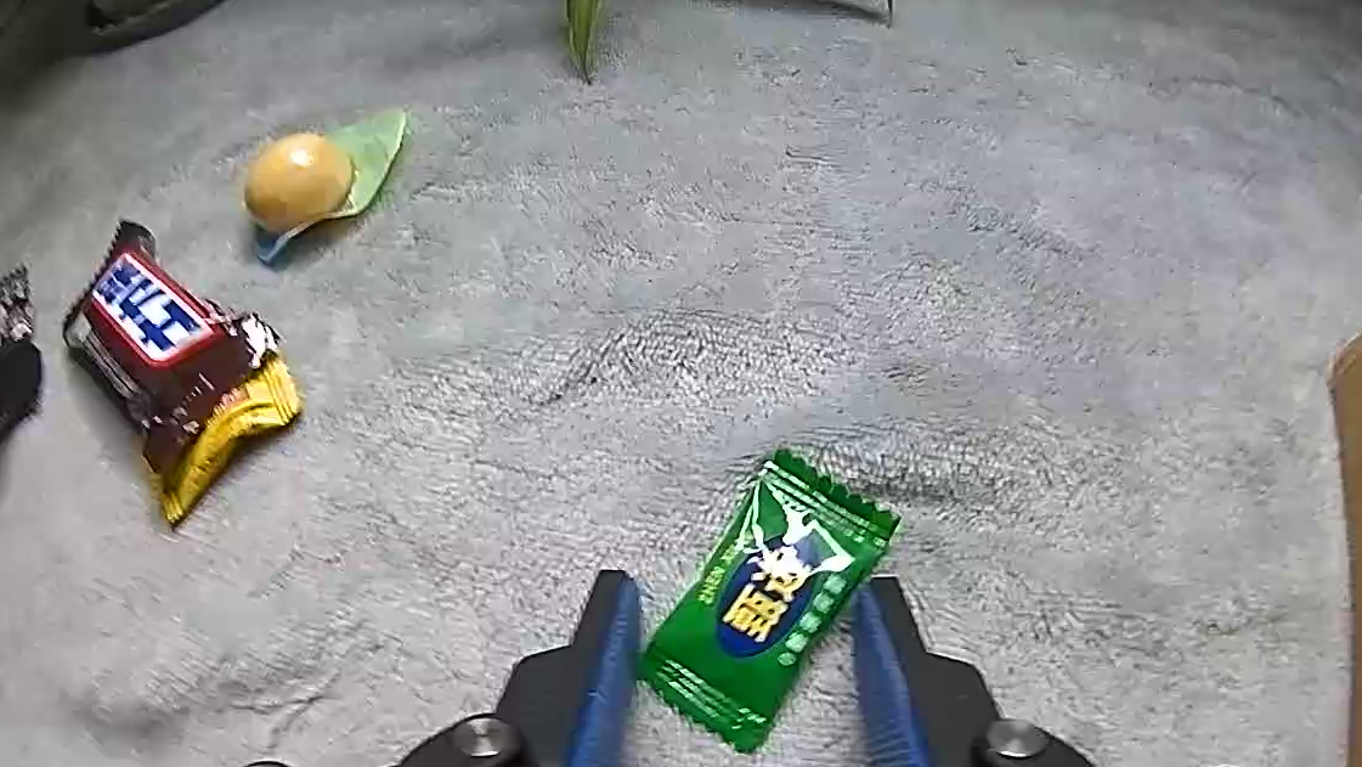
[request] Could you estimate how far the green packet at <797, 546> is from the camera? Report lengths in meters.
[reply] ~0.125 m
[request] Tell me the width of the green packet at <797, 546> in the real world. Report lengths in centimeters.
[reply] ~2.3 cm
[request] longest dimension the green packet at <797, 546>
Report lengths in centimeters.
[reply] ~4.8 cm
